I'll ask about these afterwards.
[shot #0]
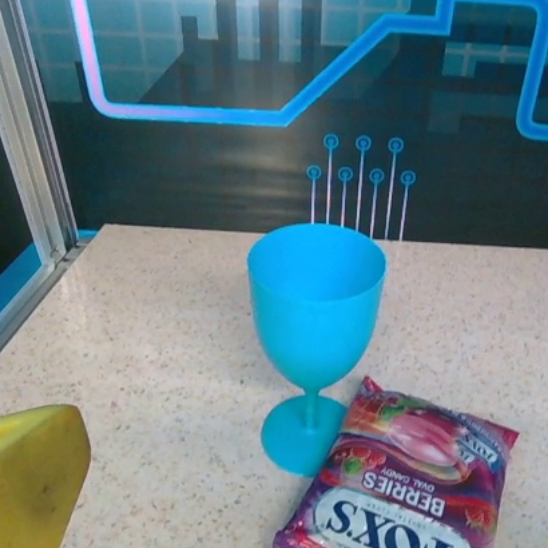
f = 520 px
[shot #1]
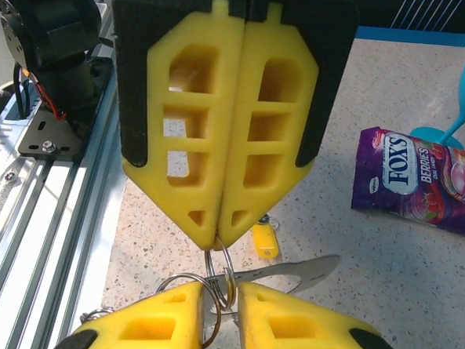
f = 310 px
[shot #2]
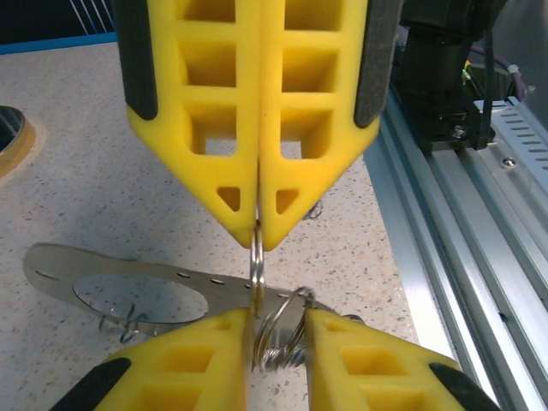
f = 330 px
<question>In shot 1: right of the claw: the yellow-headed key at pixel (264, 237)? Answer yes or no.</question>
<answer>yes</answer>
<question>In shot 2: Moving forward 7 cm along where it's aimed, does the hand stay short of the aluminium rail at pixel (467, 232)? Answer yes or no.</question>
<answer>yes</answer>
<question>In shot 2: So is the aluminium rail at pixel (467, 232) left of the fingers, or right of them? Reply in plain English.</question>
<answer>To reach the aluminium rail at pixel (467, 232), the hand has to go right.</answer>
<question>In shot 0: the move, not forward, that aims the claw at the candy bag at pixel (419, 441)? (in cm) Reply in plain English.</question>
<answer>You point straight at the candy bag at pixel (419, 441) after moving 5.2 cm right and 21.8 cm down.</answer>
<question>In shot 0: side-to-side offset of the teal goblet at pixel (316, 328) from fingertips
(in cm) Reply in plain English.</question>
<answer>The lateral offset of the teal goblet at pixel (316, 328) from the gripper fingertips is 1.7 cm left.</answer>
